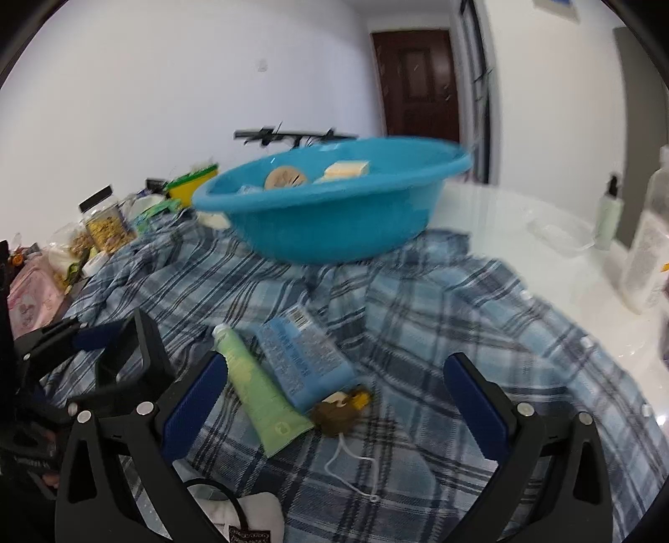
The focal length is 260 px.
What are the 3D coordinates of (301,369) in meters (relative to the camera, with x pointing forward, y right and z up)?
(0.147, -0.020, -0.055)

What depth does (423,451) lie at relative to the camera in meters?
0.113

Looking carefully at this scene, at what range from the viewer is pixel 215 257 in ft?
1.094

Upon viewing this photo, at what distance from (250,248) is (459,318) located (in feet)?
0.872

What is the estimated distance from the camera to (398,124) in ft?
11.118

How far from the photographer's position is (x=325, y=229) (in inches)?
8.25

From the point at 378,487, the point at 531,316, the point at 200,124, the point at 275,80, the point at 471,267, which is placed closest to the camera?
the point at 378,487

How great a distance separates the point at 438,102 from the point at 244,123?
328.2 centimetres

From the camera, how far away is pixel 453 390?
9.2 cm

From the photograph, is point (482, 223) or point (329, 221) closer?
point (329, 221)

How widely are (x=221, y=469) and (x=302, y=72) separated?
203.8 centimetres

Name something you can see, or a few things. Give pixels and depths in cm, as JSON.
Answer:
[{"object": "small brown toy", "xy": [338, 411], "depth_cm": 12.1}, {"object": "white table", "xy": [522, 217], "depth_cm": 31.0}, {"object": "blue packet", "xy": [301, 359], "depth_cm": 15.3}, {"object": "green tube", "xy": [259, 388], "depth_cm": 14.8}]

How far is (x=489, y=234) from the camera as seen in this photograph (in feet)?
0.922

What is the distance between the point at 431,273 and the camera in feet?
0.765

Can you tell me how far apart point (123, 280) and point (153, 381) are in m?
0.284

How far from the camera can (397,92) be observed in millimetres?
3042

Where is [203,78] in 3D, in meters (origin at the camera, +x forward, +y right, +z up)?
(0.749, -0.568, 0.874)

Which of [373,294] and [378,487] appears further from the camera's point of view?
[373,294]
